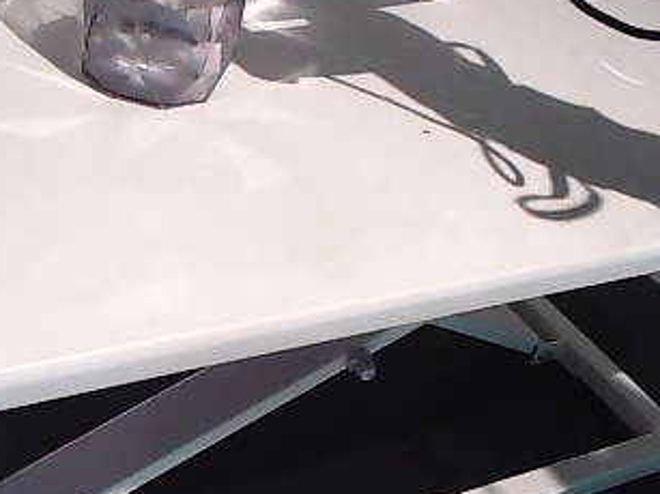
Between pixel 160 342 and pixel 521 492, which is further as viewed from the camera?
pixel 521 492

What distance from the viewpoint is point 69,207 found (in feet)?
1.162

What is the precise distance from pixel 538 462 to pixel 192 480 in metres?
0.229

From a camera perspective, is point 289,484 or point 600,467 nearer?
point 289,484

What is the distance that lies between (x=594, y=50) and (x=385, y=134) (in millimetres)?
211

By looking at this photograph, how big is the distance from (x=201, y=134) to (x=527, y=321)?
42.1cm

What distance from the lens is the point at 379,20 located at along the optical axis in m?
0.571

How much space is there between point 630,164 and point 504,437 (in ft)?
0.775

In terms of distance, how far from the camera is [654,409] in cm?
71.6

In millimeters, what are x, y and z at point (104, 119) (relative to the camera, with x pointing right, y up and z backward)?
(-97, 55, -411)

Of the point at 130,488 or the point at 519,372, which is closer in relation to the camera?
the point at 130,488

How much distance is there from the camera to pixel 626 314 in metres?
0.839

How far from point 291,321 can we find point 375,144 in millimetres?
141

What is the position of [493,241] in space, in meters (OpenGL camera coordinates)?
(0.066, 0.002, -0.406)

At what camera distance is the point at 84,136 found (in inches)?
15.57

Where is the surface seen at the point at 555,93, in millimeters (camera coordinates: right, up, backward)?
(122, 84, -543)

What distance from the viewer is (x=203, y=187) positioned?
1.269 ft

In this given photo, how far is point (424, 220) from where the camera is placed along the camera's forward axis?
0.407 meters

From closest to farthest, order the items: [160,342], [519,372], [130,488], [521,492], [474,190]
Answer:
1. [160,342]
2. [474,190]
3. [130,488]
4. [521,492]
5. [519,372]

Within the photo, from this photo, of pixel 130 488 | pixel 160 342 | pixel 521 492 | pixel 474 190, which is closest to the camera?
pixel 160 342

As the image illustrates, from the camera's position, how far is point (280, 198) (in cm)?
39.3

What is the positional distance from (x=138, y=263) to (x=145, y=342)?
40mm

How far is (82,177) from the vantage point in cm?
37.2
